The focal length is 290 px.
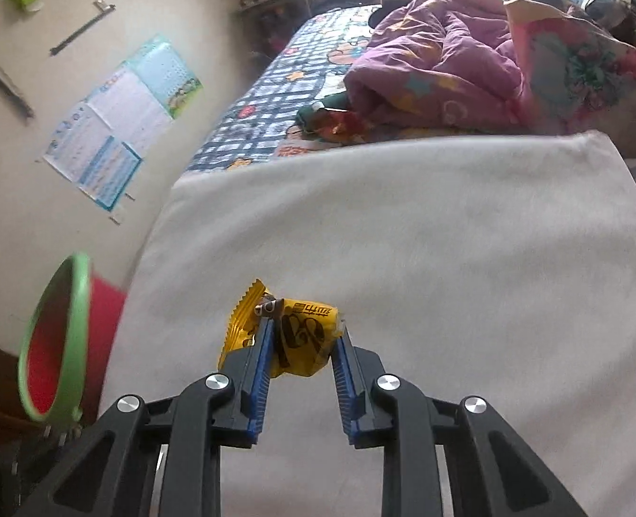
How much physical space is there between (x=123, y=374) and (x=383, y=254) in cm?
27.3

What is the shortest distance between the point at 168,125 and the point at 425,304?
1.987 metres

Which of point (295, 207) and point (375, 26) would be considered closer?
point (295, 207)

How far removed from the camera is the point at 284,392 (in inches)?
7.12

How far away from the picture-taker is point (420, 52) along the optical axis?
2.119ft

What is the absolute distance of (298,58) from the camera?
1.197 m

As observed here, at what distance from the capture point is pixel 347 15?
54.31 inches

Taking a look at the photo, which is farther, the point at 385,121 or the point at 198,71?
the point at 198,71

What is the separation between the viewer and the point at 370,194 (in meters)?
0.232

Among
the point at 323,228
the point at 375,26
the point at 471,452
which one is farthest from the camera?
the point at 375,26

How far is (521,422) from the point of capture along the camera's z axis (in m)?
0.121

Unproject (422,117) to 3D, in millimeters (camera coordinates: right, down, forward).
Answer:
(278, -366, 669)

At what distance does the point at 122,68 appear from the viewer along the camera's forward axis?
1.167 metres

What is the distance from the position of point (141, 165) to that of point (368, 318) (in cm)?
180.8

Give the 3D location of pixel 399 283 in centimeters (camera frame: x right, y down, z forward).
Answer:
(5.5, 1.7, 19.1)

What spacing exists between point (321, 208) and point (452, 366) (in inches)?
6.29

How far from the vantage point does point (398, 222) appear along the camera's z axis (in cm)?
21.2

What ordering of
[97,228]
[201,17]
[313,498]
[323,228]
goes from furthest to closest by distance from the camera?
[201,17] > [97,228] > [323,228] > [313,498]

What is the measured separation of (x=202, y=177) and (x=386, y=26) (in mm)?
1018

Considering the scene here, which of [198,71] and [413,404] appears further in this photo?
[198,71]

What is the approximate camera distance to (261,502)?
14.3 centimetres

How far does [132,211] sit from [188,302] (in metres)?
1.615

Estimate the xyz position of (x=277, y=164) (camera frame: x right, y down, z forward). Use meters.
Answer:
(-0.041, -0.096, 0.288)
